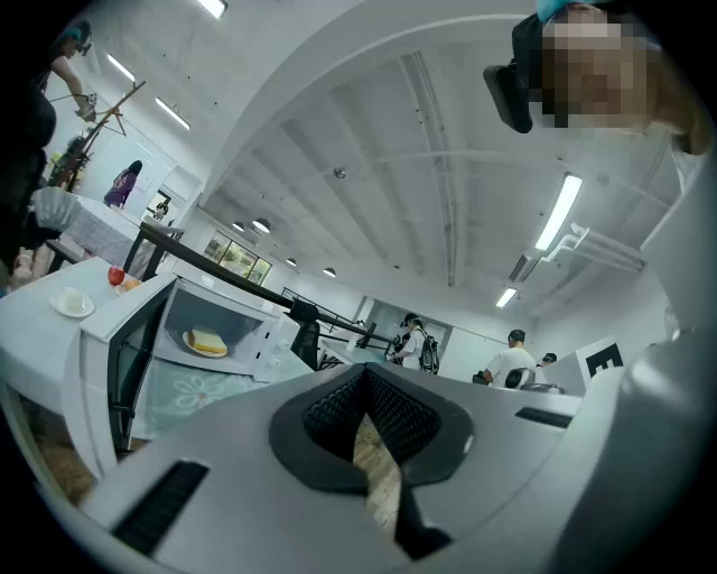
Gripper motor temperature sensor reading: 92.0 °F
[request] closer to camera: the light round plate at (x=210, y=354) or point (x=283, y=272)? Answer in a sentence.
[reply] From the camera's viewpoint, the closer of the light round plate at (x=210, y=354) and point (x=283, y=272) is the light round plate at (x=210, y=354).
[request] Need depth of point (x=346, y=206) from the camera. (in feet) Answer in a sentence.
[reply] The distance between the lens and point (x=346, y=206) is 12.4 feet.
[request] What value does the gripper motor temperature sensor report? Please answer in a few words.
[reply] 92.0 °F
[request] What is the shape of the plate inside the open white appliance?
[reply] Round
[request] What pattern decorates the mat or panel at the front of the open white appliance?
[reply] A white flower design
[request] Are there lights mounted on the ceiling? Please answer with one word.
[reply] Yes
